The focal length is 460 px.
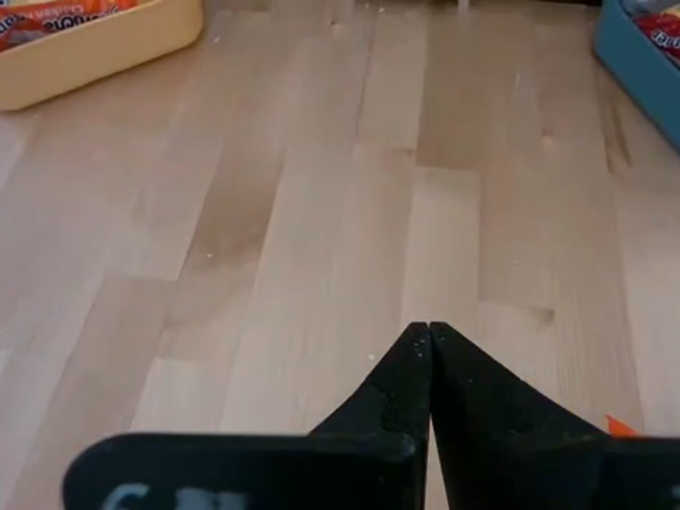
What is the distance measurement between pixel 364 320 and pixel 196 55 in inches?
10.63

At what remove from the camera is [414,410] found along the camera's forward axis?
64mm

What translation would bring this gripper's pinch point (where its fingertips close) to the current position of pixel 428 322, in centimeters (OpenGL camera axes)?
(3.4, -2.0, -16.6)

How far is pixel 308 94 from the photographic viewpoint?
14.39 inches

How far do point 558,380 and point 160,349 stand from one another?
9.13 inches

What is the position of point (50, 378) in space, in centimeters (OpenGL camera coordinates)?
(-16.3, -7.0, -27.3)

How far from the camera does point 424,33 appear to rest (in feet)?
1.290

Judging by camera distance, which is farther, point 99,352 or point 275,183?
point 275,183

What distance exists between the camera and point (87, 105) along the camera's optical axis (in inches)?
14.62

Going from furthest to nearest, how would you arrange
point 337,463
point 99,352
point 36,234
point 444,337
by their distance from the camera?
point 36,234 → point 99,352 → point 444,337 → point 337,463

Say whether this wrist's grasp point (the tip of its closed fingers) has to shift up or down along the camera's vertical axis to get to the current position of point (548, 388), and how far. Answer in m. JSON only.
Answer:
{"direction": "down", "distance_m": 0.056}

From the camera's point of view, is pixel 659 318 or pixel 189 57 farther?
pixel 189 57

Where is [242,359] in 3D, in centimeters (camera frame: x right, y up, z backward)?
(-5.5, -6.0, -27.1)

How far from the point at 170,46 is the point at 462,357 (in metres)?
0.393

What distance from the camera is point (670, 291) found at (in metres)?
0.272

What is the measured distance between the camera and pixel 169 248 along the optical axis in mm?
308

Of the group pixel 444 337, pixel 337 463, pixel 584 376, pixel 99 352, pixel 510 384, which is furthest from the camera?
pixel 99 352

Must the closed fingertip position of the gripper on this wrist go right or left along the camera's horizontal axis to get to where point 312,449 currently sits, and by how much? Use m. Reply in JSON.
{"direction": "left", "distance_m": 0.022}

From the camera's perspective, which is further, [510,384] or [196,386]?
[196,386]

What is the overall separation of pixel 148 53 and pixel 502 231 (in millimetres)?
312

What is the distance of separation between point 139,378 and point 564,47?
41.0cm

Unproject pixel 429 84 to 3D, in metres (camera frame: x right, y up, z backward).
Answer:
(0.073, 0.137, -0.364)

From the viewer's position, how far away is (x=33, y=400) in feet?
0.879

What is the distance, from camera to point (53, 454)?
0.833 feet

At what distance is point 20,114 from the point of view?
37.0 centimetres

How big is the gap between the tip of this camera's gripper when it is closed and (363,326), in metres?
0.169

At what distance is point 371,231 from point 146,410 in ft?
0.553
